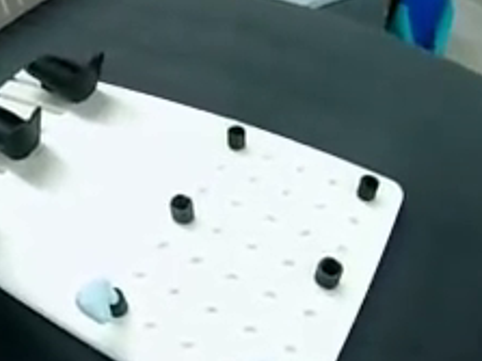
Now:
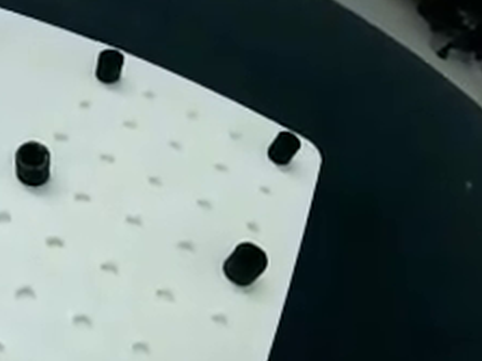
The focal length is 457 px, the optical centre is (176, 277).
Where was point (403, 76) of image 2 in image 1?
out of view
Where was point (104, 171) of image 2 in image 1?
[233, 213]
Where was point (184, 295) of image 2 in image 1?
[285, 296]
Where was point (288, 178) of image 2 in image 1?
[372, 211]
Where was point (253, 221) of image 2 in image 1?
[342, 244]
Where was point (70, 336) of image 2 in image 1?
[202, 320]
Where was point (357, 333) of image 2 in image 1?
[428, 331]
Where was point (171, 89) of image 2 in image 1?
[284, 152]
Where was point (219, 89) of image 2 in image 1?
[325, 147]
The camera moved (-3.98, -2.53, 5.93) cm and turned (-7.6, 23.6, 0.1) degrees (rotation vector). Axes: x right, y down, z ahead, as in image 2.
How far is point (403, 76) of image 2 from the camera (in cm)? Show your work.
Same point in image 1: out of view, so can't triangulate
Estimated depth ≈ 26.9 cm
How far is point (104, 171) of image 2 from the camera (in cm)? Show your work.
Same point in image 1: (233, 213)
Lens distortion: small
Corrected for the turn = (233, 213) rotated by (7.6, -23.6, -0.1) degrees = (39, 145)
Shift in x = 39 - 104 = -65 px
Pixels from centre = 39 - 176 = -137 px
Depth = (focal length × move right - pixels from centre × move ahead) / shift = (457 × (-3.98) - (-137) × 5.93) / (-65) = (-1818.86 - (-812.41)) / (-65) = -1006.45 / (-65) = 15.5 cm
